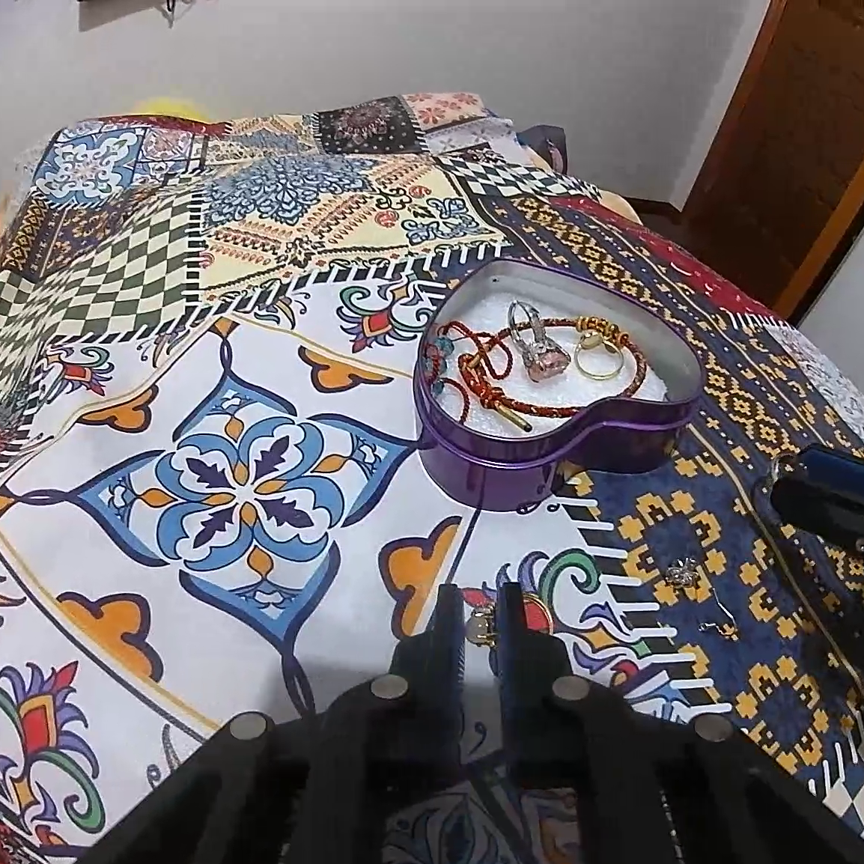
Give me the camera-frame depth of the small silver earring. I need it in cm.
14.1 centimetres
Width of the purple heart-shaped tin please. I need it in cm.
8.8 centimetres
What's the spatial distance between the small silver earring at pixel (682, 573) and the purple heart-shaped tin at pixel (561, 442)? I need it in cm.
6.1 centimetres
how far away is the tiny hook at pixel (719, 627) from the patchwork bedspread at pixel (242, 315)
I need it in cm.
23.0 centimetres
